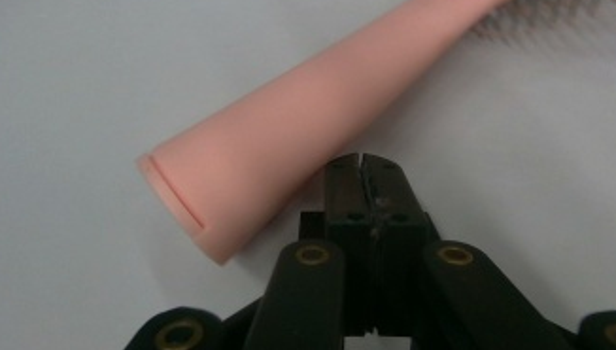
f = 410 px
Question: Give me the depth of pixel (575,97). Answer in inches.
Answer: 4.8

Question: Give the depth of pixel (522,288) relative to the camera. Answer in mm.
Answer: 104

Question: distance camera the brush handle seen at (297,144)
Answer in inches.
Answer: 4.0

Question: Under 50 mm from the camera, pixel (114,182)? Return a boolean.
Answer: false

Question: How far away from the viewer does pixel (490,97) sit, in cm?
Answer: 12.3

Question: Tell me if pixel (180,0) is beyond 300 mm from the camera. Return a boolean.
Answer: false

